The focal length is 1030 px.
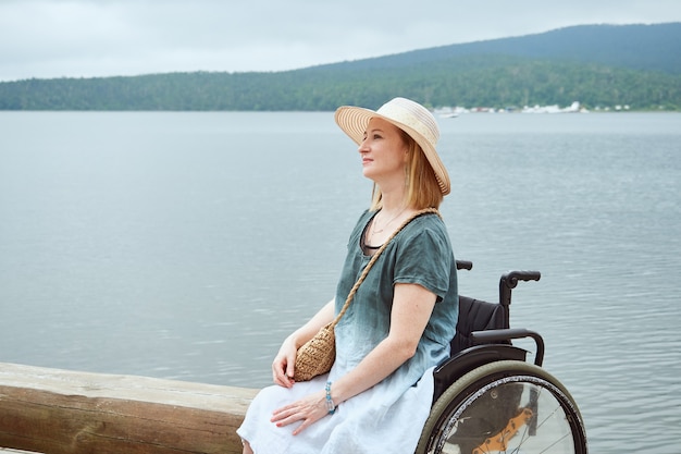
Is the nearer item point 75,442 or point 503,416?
point 503,416

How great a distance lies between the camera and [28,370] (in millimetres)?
3486

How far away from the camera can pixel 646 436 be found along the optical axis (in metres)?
6.07

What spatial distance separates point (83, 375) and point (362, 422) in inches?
49.3

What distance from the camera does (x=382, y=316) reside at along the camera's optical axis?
264cm

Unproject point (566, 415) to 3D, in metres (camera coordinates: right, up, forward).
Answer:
(0.59, -0.50, 2.71)

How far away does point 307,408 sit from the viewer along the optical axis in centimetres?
261

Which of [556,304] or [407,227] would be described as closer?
[407,227]

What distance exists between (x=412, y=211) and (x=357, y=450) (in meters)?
0.62

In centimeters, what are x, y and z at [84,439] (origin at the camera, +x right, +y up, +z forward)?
(-81, -67, 325)

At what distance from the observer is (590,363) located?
7.53m

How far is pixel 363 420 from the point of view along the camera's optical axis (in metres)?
2.54

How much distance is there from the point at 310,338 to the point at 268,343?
18.2 feet

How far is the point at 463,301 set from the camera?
2.91 metres

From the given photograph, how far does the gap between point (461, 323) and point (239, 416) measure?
0.71 meters

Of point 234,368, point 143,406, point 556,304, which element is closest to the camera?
point 143,406

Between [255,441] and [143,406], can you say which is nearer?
[255,441]

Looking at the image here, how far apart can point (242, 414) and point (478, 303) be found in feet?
2.53

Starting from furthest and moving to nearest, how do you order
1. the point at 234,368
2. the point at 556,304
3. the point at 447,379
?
the point at 556,304 → the point at 234,368 → the point at 447,379

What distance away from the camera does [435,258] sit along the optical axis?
8.36ft

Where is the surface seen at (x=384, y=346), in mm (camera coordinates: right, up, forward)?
(109, -295, 2545)

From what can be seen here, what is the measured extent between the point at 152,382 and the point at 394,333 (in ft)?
3.62

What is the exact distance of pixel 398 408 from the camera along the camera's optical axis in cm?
256
